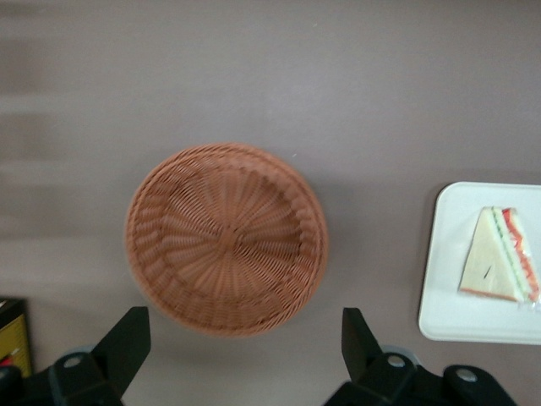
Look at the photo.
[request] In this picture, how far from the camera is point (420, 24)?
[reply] approximately 45.8 cm
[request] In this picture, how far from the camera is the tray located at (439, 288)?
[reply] approximately 53.5 cm
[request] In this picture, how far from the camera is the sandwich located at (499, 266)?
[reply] approximately 52.5 cm
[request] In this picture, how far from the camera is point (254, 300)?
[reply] approximately 53.1 cm
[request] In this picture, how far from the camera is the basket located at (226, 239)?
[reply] approximately 51.8 cm
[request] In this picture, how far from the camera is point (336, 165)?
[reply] approximately 50.1 cm
